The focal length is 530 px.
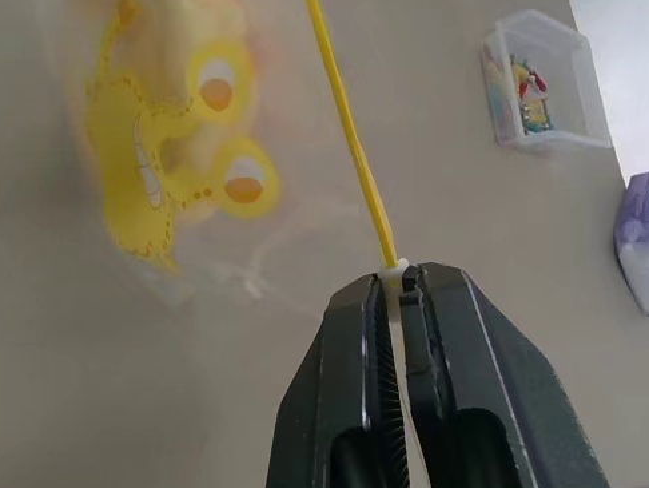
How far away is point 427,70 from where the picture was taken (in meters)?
0.354

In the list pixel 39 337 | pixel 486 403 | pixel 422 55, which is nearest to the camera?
pixel 486 403

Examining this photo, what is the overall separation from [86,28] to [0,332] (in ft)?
0.391

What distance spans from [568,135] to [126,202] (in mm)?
322

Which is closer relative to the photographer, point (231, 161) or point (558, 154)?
point (231, 161)

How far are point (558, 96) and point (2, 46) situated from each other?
1.347 feet

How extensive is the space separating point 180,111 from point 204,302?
83 millimetres

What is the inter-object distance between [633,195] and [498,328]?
0.517m

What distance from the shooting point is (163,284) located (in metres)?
0.203

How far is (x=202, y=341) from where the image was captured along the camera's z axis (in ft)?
0.681

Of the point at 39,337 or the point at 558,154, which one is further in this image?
the point at 558,154

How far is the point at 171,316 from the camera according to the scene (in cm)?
20.2

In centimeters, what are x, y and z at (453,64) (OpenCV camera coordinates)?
(9.4, -13.0, 37.7)

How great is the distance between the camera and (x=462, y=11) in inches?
15.84

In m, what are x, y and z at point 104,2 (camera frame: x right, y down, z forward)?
(-0.089, -0.098, 0.215)

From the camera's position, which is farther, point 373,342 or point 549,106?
point 549,106

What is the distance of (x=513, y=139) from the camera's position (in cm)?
38.5

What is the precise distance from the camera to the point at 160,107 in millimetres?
222

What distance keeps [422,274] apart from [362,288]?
0.011m

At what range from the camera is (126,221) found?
0.657ft

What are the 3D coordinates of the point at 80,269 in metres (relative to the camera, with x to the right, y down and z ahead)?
(-0.085, 0.009, 0.187)

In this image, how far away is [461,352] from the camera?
68 millimetres

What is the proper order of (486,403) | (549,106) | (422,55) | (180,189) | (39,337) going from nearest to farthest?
(486,403) < (39,337) < (180,189) < (422,55) < (549,106)
